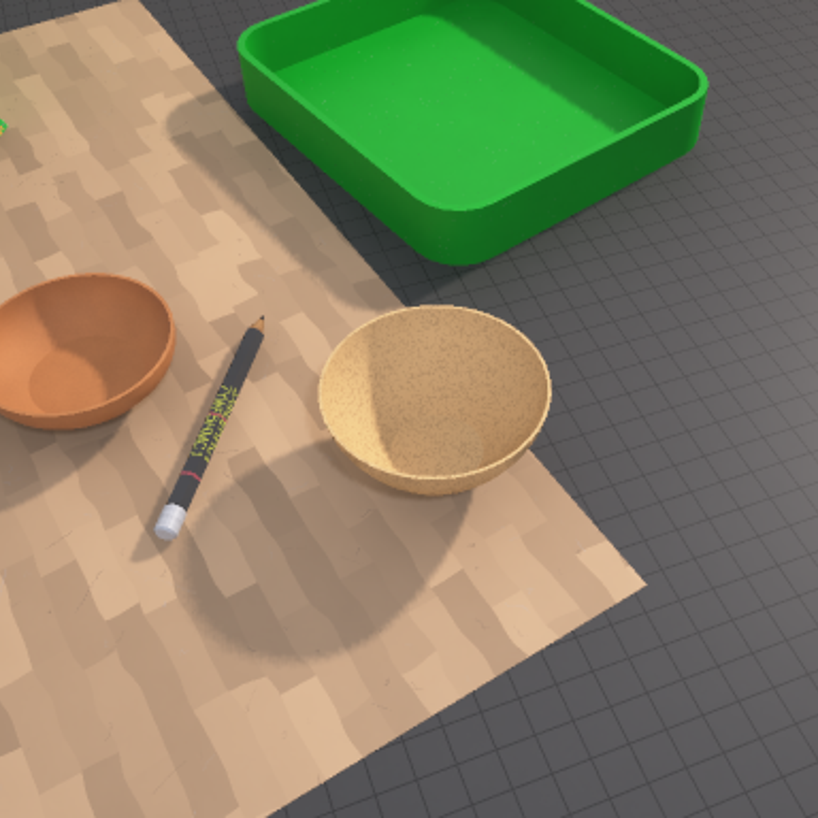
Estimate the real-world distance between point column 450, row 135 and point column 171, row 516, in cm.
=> 27.1
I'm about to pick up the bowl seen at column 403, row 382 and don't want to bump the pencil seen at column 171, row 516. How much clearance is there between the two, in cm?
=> 5.3
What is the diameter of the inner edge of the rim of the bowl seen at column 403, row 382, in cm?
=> 8.4
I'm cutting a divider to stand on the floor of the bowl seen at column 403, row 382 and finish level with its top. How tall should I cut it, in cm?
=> 3.9
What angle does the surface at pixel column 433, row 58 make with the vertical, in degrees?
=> 90
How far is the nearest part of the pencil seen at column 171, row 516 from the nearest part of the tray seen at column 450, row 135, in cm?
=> 8.3
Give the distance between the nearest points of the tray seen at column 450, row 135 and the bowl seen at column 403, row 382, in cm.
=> 7.2
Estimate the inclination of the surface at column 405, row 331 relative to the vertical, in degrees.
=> 20
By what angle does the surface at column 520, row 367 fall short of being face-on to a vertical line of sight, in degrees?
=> 67
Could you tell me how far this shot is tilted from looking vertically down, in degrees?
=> 41
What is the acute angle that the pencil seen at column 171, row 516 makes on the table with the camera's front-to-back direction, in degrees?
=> 15
